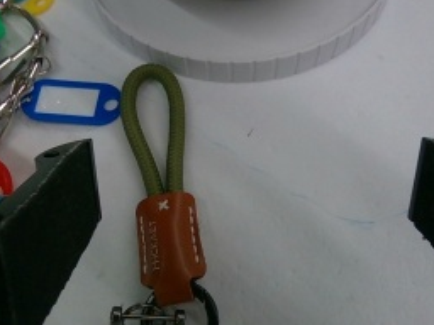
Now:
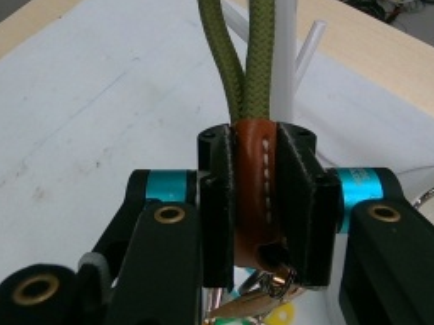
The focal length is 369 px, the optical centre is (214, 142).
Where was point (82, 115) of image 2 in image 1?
out of view
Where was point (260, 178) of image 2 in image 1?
moved
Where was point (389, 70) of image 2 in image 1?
out of view
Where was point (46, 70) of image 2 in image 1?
out of view
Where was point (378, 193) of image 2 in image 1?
on the gripper
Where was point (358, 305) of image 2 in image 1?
on the gripper
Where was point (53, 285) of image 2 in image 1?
on the gripper
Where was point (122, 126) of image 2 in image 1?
out of view
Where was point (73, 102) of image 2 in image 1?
out of view
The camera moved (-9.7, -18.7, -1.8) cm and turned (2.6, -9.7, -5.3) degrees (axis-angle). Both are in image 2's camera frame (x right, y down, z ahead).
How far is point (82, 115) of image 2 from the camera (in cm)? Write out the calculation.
In image 1: out of view, so can't triangulate
Depth by eye ≈ 34.3 cm
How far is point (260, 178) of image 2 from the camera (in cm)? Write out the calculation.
In image 1: it moved, so can't triangulate
Depth by eye ≈ 8.7 cm
